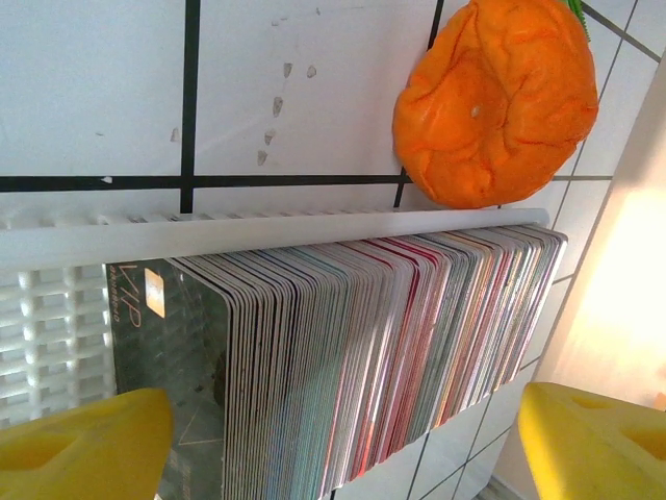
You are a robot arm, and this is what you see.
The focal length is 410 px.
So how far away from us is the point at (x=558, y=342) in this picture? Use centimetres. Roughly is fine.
approximately 46 centimetres

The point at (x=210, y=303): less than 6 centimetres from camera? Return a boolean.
false

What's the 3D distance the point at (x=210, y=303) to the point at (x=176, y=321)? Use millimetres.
approximately 16 millimetres

